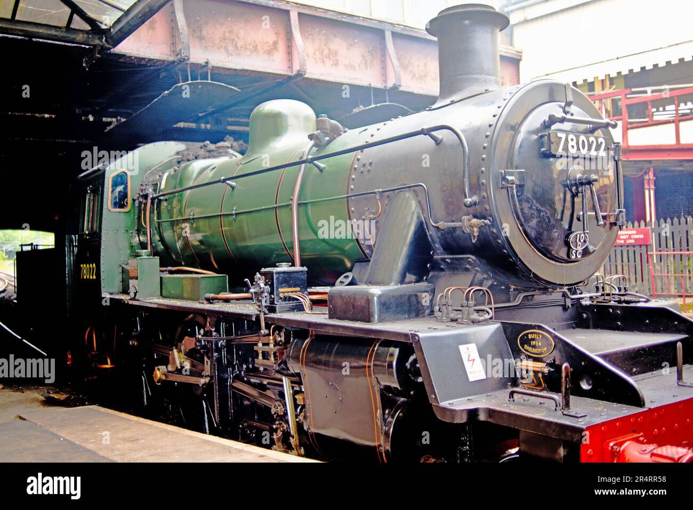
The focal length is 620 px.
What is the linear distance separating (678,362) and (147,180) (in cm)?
606

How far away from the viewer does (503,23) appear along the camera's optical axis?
4555 millimetres

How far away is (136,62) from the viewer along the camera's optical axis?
7.71m

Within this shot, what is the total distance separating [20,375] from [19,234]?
1438cm

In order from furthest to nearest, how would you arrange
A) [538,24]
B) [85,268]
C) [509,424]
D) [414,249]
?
[538,24] > [85,268] > [414,249] > [509,424]

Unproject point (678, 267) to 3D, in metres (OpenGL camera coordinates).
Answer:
(6.75, -0.25, -12.50)

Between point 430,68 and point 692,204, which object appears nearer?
point 430,68

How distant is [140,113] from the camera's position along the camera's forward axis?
930 cm

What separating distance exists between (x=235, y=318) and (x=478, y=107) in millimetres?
2353

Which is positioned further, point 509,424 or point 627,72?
point 627,72

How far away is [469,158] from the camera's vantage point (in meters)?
3.63

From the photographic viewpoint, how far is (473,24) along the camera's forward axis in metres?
4.38

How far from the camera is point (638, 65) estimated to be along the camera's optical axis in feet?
47.6

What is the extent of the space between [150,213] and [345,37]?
13.1 ft

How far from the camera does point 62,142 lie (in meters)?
12.0

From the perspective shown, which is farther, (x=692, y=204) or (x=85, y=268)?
(x=692, y=204)

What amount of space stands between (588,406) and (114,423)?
394 cm

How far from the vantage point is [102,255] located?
284 inches

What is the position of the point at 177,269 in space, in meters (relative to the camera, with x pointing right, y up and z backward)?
(-1.84, -0.16, -6.69)

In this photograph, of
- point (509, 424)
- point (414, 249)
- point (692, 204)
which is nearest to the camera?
point (509, 424)

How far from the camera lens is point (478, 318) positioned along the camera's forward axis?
3.44 m

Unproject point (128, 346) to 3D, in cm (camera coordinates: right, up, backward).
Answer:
(-252, -106, -713)

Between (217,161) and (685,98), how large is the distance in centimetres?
1473
